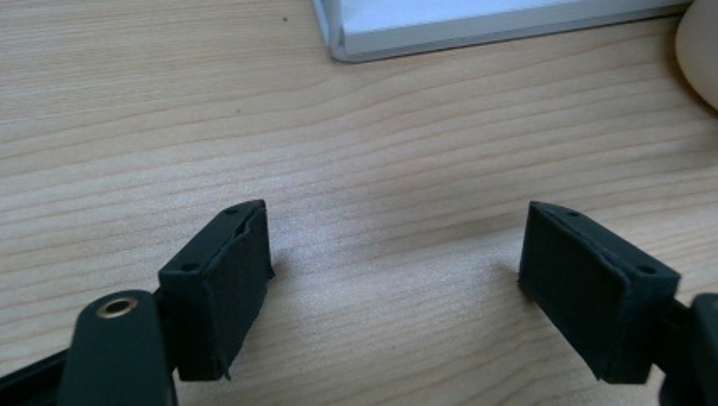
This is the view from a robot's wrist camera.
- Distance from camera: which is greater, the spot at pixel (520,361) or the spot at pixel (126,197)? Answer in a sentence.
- Ranking the spot at pixel (520,361) and the spot at pixel (126,197) by depth, the farther comes out as the spot at pixel (126,197).
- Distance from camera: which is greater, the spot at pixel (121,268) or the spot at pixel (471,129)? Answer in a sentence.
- Ranking the spot at pixel (121,268) and the spot at pixel (471,129) by depth, the farther comes out as the spot at pixel (471,129).
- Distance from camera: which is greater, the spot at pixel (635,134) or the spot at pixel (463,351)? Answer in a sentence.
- Ranking the spot at pixel (635,134) and the spot at pixel (463,351) by depth, the farther comes out as the spot at pixel (635,134).
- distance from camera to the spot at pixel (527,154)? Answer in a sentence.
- In this image, the depth of the spot at pixel (527,154) is roughly 0.126 m.
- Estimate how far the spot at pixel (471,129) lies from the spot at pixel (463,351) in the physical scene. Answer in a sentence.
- The direct distance between the spot at pixel (463,351) and the spot at pixel (471,129) works out to 0.076 m.
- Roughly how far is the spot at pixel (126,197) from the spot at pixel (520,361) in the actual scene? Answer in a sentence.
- Measured point to point, the spot at pixel (126,197) and the spot at pixel (520,361) are 0.127 m apart.
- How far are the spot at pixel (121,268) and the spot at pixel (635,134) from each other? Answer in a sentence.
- Going straight from the spot at pixel (121,268) to the spot at pixel (635,134) covers 0.176 m.
